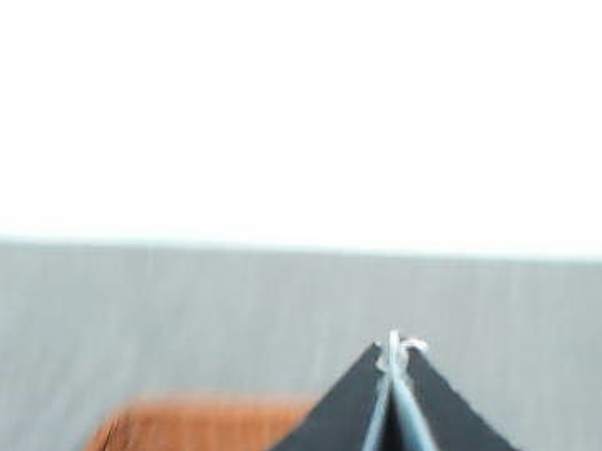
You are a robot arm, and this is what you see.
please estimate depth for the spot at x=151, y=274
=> Its depth is about 807 mm.
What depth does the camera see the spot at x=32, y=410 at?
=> I'd say 648 mm.
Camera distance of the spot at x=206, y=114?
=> Approximately 737 mm.
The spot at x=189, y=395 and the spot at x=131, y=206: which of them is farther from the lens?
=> The spot at x=131, y=206, by depth.
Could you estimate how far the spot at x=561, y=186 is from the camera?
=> Estimated at 693 mm.
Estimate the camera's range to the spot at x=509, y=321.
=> Its depth is about 678 mm.
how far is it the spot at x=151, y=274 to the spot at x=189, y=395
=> Approximately 199 mm.
